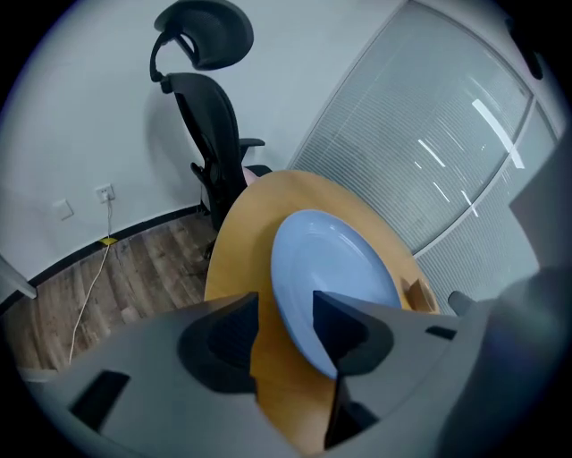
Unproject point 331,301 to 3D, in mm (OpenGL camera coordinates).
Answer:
(27, -45, -77)

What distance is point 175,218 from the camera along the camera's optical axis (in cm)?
91.6

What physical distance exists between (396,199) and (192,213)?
59.42 inches

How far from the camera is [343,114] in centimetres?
65.1

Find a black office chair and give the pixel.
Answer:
(210, 107)

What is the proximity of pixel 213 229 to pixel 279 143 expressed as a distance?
0.882 metres

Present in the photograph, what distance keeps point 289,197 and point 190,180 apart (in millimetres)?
898

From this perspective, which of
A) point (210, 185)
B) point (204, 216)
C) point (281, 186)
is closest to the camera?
point (281, 186)

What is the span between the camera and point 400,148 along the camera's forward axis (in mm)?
555

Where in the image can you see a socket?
[105, 193]

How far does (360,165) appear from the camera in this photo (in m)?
0.717

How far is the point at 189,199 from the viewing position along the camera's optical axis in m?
0.902

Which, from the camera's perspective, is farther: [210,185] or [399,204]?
[399,204]

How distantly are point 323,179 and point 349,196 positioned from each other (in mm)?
152

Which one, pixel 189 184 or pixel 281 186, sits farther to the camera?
pixel 189 184

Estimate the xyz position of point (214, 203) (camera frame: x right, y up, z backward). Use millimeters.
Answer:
(-314, 110, -531)

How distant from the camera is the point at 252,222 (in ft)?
0.641

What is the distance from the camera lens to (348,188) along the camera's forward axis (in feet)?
2.651

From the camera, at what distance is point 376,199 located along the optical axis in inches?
28.76
